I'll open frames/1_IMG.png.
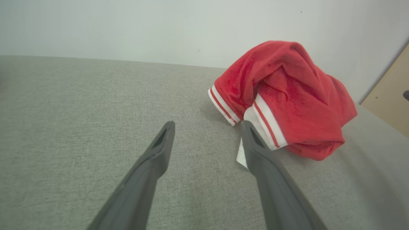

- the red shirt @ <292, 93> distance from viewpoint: 8 inches
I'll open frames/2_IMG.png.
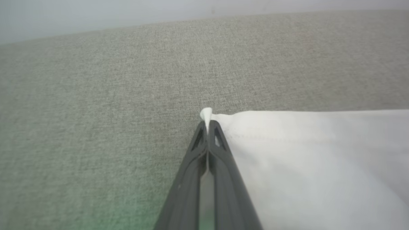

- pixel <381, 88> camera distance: 4 inches
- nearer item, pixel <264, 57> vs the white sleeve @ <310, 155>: the white sleeve @ <310, 155>
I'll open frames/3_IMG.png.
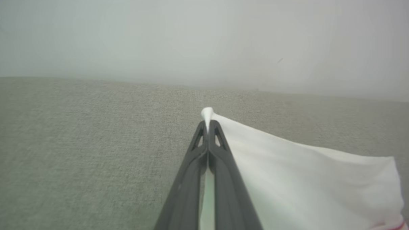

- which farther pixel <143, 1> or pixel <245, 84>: pixel <245, 84>
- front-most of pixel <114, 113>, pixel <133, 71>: pixel <114, 113>
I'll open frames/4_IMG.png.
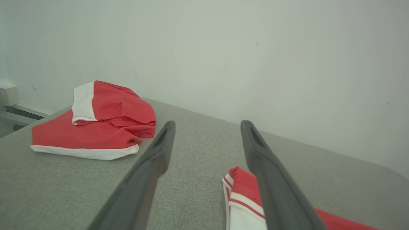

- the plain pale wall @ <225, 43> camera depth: 22 inches
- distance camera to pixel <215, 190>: 10 inches
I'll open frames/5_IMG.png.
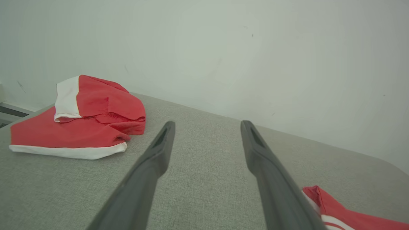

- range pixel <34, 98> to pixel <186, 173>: 33 inches
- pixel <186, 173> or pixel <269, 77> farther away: pixel <269, 77>
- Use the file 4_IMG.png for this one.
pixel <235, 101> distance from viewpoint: 25 inches
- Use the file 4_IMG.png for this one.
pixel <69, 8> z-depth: 22 inches
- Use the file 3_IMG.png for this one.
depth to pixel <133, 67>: 14 inches
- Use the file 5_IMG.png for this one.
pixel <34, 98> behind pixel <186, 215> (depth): 19 inches
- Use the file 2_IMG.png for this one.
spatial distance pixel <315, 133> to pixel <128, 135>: 4 inches
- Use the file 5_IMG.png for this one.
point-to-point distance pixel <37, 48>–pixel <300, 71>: 38 inches
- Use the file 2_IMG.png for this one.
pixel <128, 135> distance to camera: 4 inches
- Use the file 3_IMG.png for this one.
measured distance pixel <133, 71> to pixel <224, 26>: 9 inches
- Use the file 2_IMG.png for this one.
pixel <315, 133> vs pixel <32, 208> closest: pixel <32, 208>
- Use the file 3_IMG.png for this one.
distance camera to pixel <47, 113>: 7 inches
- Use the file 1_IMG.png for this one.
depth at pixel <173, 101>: 10 inches
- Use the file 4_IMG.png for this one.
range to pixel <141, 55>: 24 inches
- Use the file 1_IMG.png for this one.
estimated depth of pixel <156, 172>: 3 inches
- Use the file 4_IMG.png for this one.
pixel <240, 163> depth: 12 inches
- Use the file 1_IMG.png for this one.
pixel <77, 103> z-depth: 9 inches
